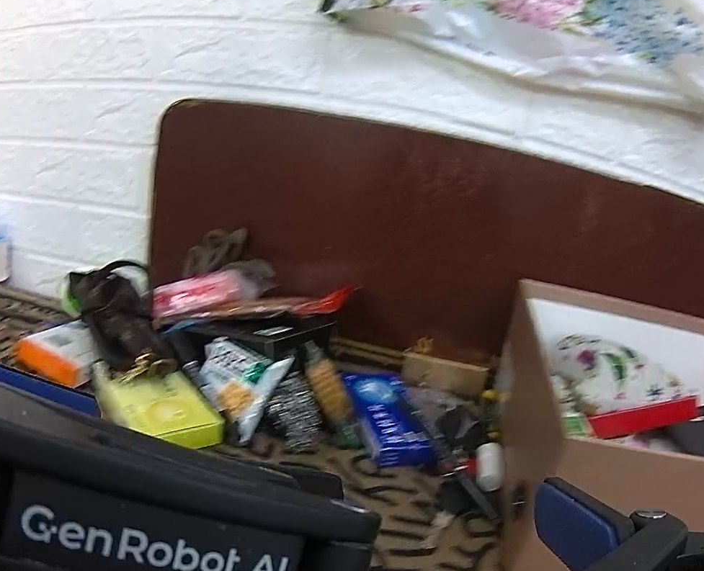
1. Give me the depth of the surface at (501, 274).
That's 0.504m.
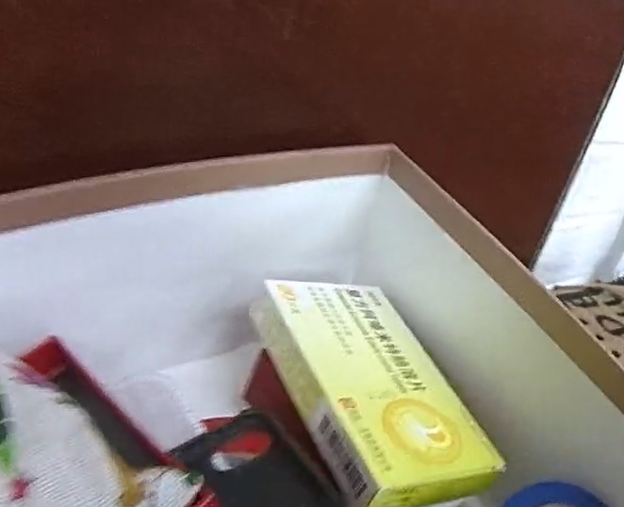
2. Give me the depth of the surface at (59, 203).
That's 0.256m.
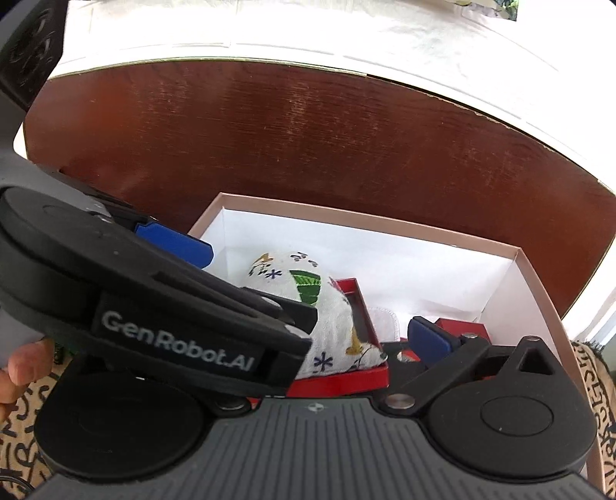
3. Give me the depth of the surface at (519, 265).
That's 0.235m.
